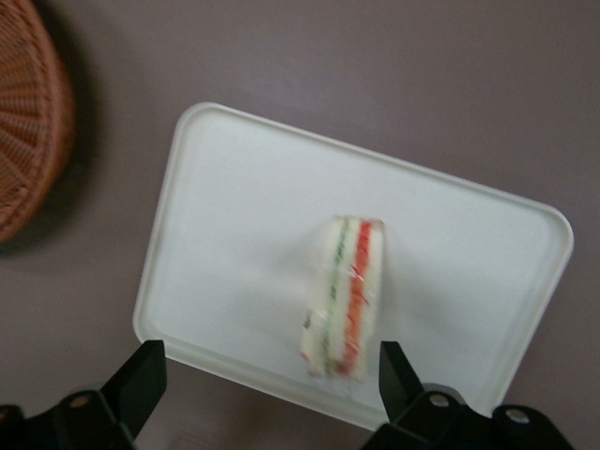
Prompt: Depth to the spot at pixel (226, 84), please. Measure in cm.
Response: Approximately 35 cm.

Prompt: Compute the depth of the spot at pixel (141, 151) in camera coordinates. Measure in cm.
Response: 37 cm.

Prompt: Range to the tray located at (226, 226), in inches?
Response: Around 14 in.

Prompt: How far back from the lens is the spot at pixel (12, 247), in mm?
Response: 399 mm from the camera.

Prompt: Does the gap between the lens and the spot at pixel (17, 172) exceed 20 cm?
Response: Yes

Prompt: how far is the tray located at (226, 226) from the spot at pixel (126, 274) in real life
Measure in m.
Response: Estimated: 0.13 m.

